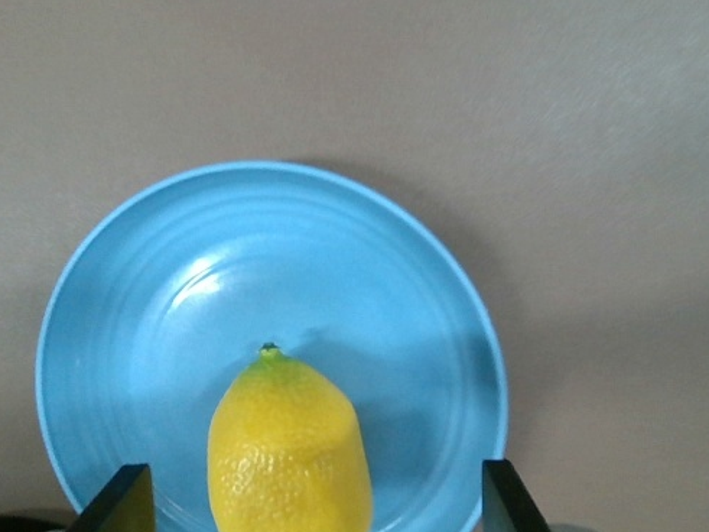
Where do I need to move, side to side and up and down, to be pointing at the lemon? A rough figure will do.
Left by 12 mm, down by 20 mm
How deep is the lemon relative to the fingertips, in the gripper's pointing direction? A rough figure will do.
~28 mm
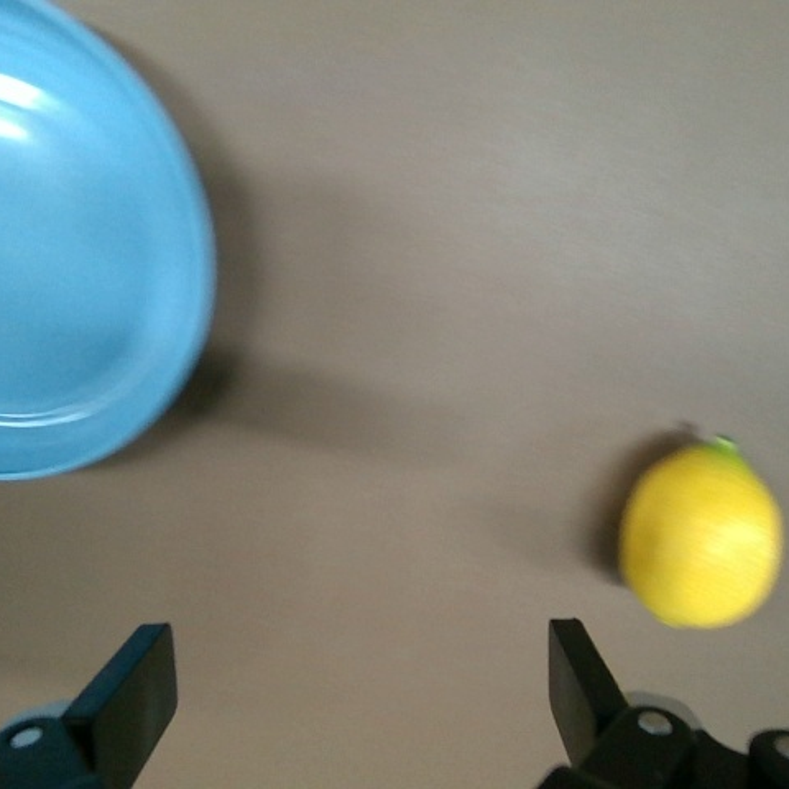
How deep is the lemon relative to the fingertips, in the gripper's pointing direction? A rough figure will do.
~103 mm
